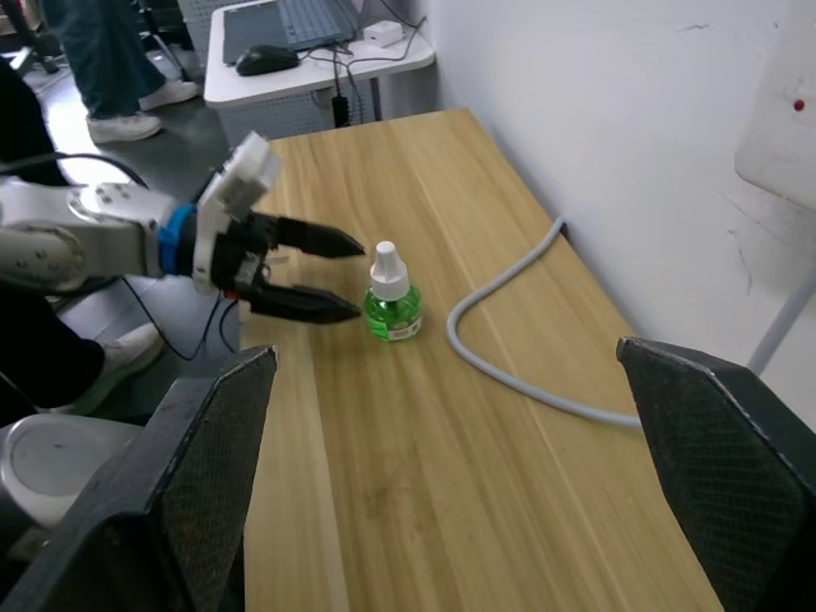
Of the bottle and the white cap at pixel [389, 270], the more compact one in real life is the white cap.
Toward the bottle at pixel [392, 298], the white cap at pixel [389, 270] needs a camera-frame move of 1 mm to the right, 20 mm down and 12 mm forward.
